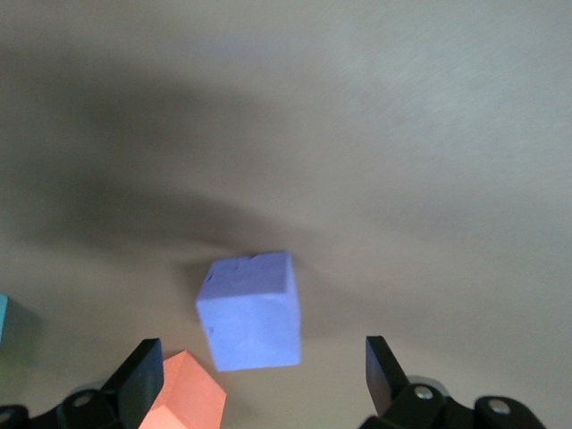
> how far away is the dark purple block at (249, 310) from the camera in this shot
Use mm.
221 mm
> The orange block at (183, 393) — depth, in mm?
279 mm
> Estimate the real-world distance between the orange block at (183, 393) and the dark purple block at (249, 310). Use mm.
118 mm
